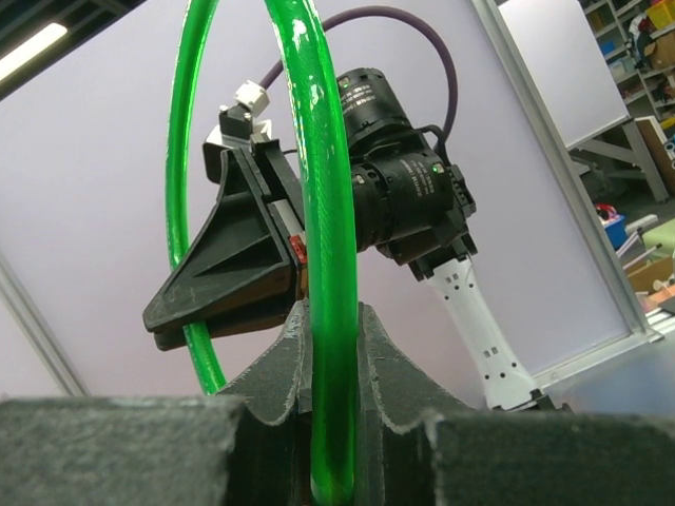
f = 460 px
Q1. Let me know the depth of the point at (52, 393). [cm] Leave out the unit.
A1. 91.3

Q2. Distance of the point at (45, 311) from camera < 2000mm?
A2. yes

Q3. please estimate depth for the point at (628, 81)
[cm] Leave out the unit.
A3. 529.1

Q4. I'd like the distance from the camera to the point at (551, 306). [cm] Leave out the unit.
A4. 80.3

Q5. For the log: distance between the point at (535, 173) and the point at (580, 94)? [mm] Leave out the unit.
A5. 3269

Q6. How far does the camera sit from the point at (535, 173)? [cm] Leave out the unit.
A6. 76.3

